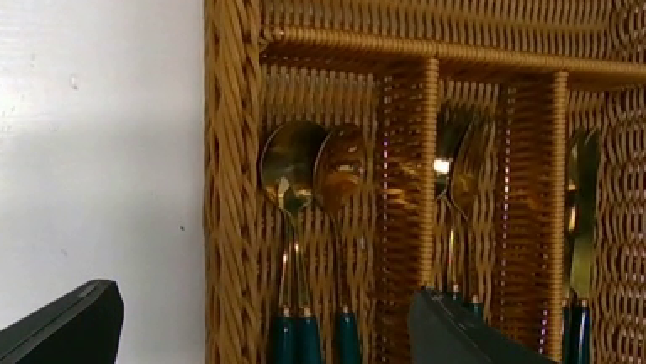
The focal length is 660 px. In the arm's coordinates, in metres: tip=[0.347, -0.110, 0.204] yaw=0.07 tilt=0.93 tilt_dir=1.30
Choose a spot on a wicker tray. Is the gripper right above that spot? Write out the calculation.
Wicker tray: at (557, 26)
Where the gripper would land: (118, 248)
Error right in the picture: about 0.267 m
Error up in the picture: about 0.135 m
Picture right, in the arm's axes = (cos(yaw), sin(yaw)) = (cos(0.07), sin(0.07)) = (0.998, 0.070)
Picture up, in the arm's axes = (-sin(yaw), cos(yaw)) = (-0.070, 0.998)
Move = error right * picture right + error up * picture up = 0.267 * (0.998, 0.070) + 0.135 * (-0.070, 0.998) = (0.257, 0.153) m
Target = tip + move = (0.347, -0.110) + (0.257, 0.153) = (0.604, 0.043) m
Length of the move = sqrt(0.257^2 + 0.153^2) = 0.299 m
Lined up (within 0.02 m)? 0.299 >= 0.02, so no
